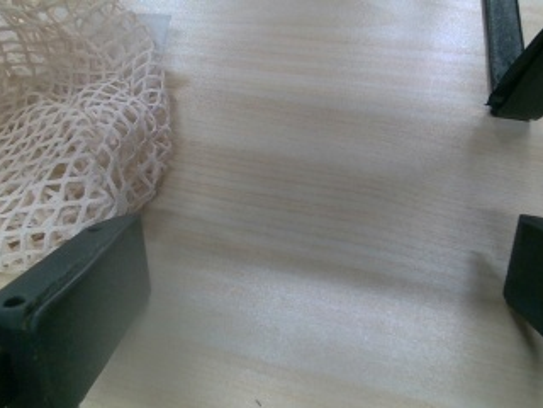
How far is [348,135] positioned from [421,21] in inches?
2.61

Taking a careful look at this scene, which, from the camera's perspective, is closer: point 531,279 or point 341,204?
point 531,279

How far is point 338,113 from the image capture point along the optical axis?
4.91 inches

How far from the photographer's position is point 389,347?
0.295ft

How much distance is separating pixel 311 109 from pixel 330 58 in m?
0.026

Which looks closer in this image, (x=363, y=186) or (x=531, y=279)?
(x=531, y=279)

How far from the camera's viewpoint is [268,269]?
101 mm

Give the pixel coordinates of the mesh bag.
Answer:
(36, 145)

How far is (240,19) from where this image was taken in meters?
0.150

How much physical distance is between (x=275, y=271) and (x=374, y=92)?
0.238 feet

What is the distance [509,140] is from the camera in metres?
0.114

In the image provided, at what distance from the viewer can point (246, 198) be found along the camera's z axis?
0.367ft

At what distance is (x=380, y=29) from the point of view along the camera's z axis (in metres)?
0.143

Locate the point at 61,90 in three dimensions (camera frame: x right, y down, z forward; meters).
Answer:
(-0.070, -0.038, 0.127)

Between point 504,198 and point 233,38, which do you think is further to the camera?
point 233,38

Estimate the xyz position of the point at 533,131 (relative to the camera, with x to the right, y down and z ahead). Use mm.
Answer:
(86, -24, 115)

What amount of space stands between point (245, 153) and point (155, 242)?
39mm

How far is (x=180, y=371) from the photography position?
0.295ft
